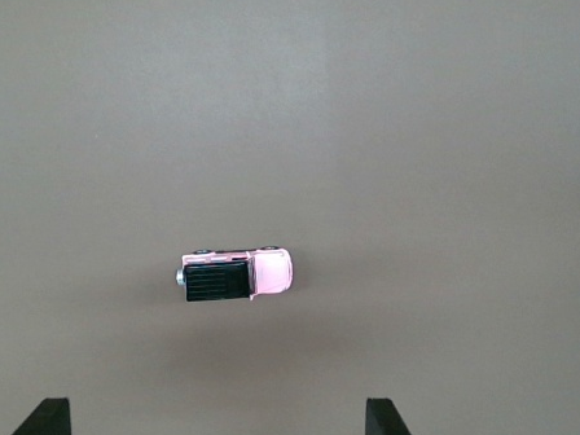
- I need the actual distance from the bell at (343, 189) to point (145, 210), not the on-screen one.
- I don't see a bell.
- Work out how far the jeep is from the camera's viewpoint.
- That's 21.9 inches.
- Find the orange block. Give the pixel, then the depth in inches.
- I'd need a view that shows the orange block, and this one doesn't.
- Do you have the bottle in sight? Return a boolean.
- False
